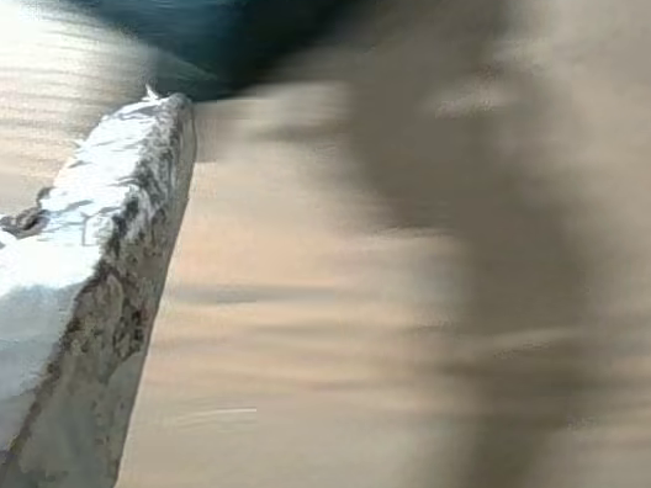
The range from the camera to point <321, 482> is 58 cm.
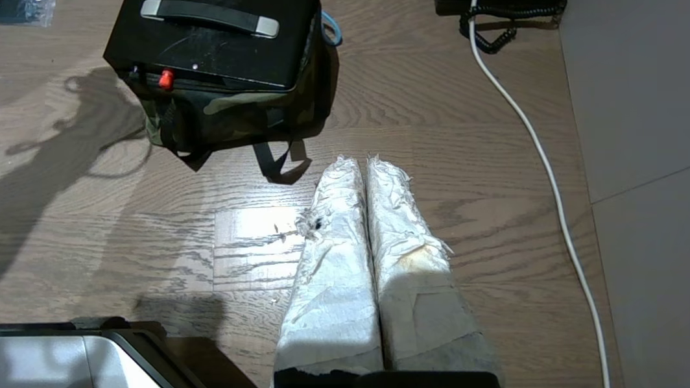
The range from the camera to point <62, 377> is 37 cm.
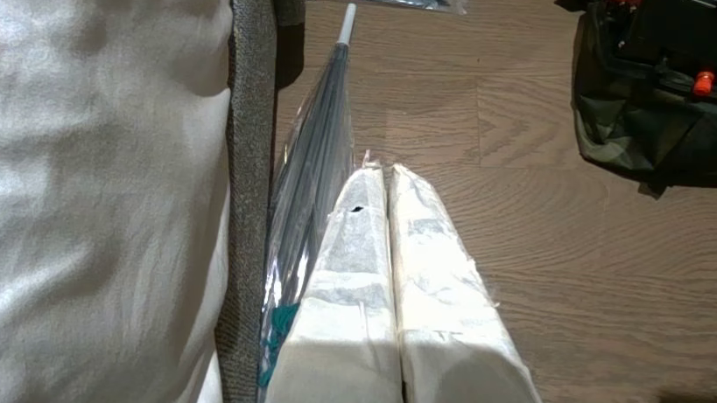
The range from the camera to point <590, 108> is 73 cm.
